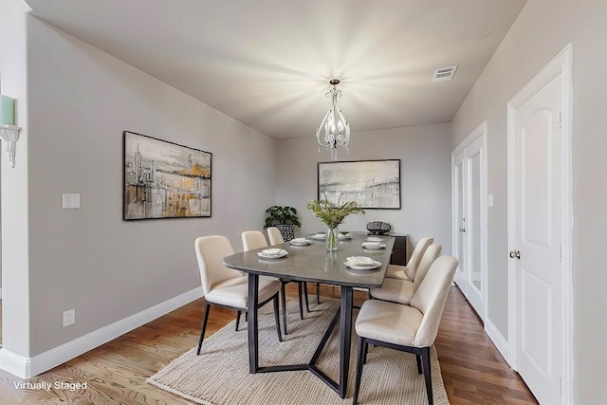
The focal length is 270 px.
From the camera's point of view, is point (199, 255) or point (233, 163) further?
point (233, 163)

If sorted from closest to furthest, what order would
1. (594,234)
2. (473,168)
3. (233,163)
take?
(594,234)
(473,168)
(233,163)

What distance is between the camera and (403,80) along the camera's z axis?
2.92m

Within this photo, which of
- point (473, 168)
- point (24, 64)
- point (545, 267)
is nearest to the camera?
point (545, 267)

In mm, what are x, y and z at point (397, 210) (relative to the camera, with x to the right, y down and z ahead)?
(1674, 135, 4793)

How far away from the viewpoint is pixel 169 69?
2727 mm

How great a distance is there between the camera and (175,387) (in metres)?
1.81

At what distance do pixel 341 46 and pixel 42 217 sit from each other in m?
2.69

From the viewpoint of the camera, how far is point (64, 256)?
7.04 ft

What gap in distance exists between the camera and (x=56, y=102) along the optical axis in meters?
2.10

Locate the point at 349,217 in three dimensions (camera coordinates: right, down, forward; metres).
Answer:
(0.86, 0.28, 5.05)

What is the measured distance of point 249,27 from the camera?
2.04 metres

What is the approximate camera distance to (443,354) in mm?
2236

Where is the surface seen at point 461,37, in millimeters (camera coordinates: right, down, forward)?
(1269, -1326, 2170)

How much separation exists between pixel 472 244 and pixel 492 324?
1.14 meters

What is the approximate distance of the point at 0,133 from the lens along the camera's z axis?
193 cm

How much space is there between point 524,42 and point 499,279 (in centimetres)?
186

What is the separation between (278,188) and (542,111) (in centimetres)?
444

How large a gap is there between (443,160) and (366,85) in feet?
7.57

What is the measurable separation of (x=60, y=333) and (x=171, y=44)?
8.17 feet

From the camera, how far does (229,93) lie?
329 cm

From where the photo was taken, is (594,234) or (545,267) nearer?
(594,234)
